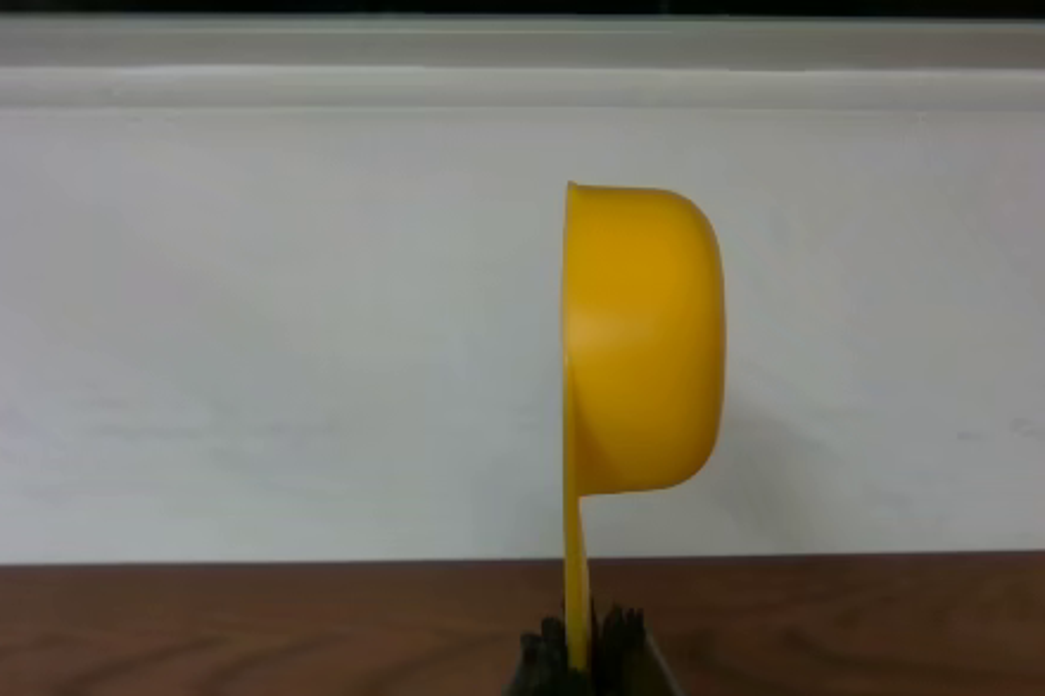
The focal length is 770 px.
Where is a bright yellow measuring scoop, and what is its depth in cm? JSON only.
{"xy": [642, 286], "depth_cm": 10.9}
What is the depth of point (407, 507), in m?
0.56
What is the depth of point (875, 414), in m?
0.51
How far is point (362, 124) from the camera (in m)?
0.38
